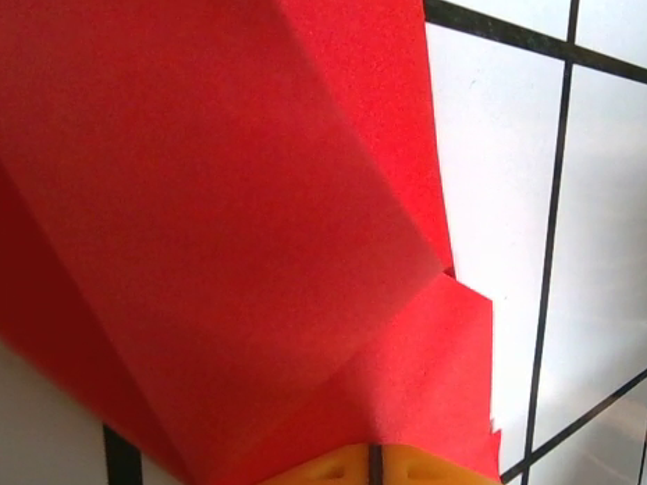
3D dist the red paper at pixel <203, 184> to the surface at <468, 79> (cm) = 5.6
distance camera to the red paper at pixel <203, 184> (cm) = 6.2
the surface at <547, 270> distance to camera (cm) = 12.7
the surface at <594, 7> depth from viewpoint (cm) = 12.3
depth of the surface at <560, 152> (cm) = 12.2
